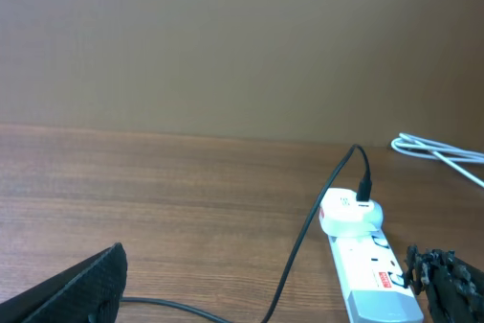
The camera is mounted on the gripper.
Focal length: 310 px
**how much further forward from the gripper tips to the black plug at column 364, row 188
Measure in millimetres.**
Projected onto the approach axis, the distance from the fingertips to the black plug at column 364, row 188 comes to 235 millimetres.

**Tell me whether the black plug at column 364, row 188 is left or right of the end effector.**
Relative to the gripper, the black plug at column 364, row 188 is on the right.

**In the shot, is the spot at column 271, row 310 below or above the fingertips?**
The spot at column 271, row 310 appears below the fingertips in the shot.

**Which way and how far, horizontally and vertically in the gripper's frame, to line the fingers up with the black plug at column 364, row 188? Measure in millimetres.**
The in-plane displacement from the gripper axis to the black plug at column 364, row 188 amounts to 100 millimetres right and 117 millimetres down.

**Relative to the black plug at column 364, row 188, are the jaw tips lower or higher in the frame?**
The jaw tips are lower in the frame.

